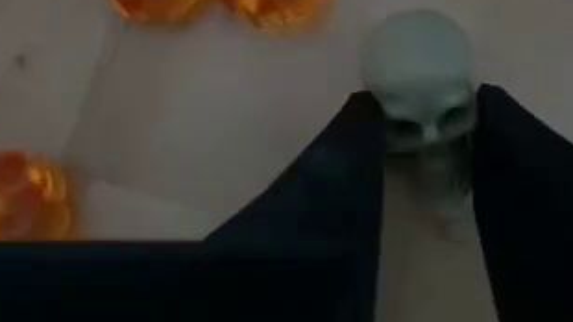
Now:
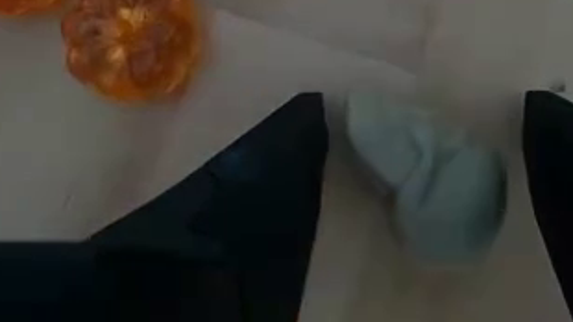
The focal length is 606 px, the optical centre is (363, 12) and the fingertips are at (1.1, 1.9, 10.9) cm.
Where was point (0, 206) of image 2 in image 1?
out of view
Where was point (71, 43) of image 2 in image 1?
out of view
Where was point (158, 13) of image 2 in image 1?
[15, 202]
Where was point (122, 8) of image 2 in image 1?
out of view
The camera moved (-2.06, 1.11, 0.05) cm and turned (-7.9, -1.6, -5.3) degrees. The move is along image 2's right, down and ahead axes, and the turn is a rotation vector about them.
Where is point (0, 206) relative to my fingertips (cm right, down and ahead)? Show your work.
In image 1: out of view, so can't triangulate
Estimated depth: about 10.5 cm
Right of the camera = (x - centre x) * depth / focal length = (0 - 363) * 10.5 / 606 = -6.3 cm
Down from the camera = (y - centre y) * depth / focal length = (206 - 12) * 10.5 / 606 = 3.4 cm
From the fingertips = (right, down, depth) - fingertips = (-6.3, 3.4, 10.5) - (1.1, 1.9, 10.9) = (-7.4, 1.5, -0.4) cm
Between the fingers? no
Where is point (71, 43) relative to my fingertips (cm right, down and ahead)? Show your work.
In image 1: out of view, so can't triangulate
Estimated depth: about 10.1 cm
Right of the camera = (x - centre x) * depth / focal length = (71 - 363) * 10.1 / 606 = -4.9 cm
Down from the camera = (y - centre y) * depth / focal length = (43 - 12) * 10.1 / 606 = 0.5 cm
From the fingertips = (right, down, depth) - fingertips = (-4.9, 0.5, 10.1) - (1.1, 1.9, 10.9) = (-6.0, -1.4, -0.8) cm
Between the fingers? no
